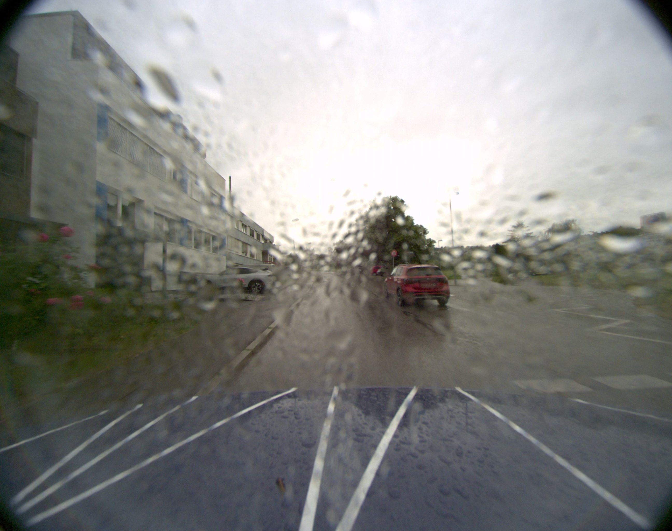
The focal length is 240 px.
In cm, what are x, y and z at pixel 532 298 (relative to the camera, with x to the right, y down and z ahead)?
(854, 130, 1030)

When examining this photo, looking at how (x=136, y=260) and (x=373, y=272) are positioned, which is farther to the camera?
(x=373, y=272)

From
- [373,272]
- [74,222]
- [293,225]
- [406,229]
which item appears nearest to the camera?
[74,222]

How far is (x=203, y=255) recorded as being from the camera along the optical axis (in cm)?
1591

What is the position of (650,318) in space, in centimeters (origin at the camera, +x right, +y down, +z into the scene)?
(821, 132, 618)

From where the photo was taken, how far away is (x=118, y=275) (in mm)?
8646

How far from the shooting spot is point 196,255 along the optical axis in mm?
14959

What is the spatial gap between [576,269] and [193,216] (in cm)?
4711

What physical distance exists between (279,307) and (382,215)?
19394 mm

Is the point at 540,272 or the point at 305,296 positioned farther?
the point at 540,272

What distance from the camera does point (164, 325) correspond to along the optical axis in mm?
5932

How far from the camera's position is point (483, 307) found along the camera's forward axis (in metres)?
8.65

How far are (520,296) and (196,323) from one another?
42.6 ft

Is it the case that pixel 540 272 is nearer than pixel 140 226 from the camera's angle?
No

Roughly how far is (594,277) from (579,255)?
6166mm

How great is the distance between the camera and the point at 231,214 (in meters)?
29.0

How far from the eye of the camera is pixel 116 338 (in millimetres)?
5129

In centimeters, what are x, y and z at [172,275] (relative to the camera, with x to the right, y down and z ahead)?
(-904, 39, 1294)

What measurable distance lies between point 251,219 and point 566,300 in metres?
35.8

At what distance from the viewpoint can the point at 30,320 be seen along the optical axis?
3.53 meters

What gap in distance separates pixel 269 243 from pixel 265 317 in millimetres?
36620

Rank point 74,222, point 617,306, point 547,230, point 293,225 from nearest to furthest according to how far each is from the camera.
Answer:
point 617,306 → point 74,222 → point 293,225 → point 547,230

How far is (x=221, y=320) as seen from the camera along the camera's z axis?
292 inches
